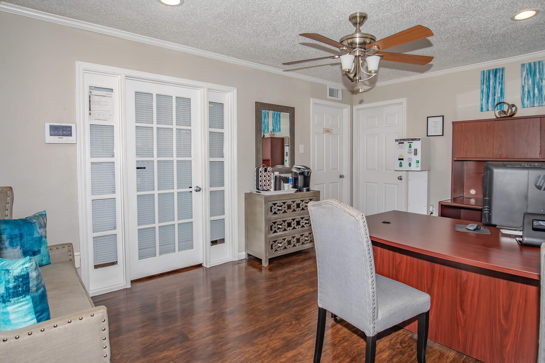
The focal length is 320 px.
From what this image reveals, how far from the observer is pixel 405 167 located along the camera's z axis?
4507 millimetres

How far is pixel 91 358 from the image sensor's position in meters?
1.31

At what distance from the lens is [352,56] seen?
2281mm

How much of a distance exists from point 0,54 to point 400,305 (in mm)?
3344

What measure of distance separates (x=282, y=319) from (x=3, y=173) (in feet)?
8.19

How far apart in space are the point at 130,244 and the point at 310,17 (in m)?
2.74

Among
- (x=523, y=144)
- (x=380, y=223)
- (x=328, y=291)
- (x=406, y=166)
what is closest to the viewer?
(x=328, y=291)

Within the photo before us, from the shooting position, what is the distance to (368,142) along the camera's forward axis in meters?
5.31

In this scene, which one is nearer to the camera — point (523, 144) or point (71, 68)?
point (71, 68)

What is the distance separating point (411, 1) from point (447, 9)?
1.24 feet

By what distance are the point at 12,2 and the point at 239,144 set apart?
236 centimetres

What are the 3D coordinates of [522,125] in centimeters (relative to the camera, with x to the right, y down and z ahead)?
(273, -61, 353)

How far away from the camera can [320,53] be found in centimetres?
367

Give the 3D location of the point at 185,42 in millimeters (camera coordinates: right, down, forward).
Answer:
(-904, -1441, 3341)

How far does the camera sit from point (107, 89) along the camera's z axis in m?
3.03

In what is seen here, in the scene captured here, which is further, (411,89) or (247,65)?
(411,89)

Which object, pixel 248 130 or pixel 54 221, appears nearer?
pixel 54 221

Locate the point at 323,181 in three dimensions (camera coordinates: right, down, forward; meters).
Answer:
(0.79, 0.01, 4.99)

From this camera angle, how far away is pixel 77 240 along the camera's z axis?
286cm

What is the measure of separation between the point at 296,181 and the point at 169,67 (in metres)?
2.05

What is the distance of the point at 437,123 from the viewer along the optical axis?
4507 mm

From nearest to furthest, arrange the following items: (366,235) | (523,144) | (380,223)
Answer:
(366,235) < (380,223) < (523,144)

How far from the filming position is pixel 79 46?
9.33 feet
